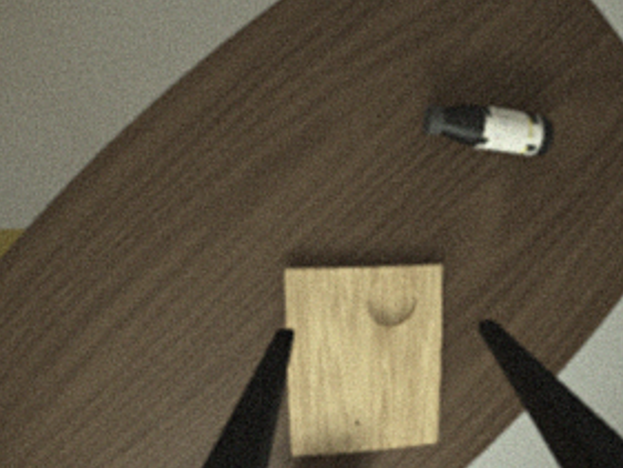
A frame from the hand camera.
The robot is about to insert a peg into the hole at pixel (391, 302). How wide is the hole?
2.0 in.

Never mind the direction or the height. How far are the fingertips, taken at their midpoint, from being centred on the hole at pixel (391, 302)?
4.1 in.

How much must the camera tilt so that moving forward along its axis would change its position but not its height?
85 degrees.

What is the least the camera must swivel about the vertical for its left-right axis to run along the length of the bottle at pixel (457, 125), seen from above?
4 degrees.

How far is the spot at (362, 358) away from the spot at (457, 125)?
10.0 in.

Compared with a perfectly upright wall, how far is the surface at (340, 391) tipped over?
90 degrees.

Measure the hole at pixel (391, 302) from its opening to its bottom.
0.3 in.

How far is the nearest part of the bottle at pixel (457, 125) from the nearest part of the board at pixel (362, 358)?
5.0 in.

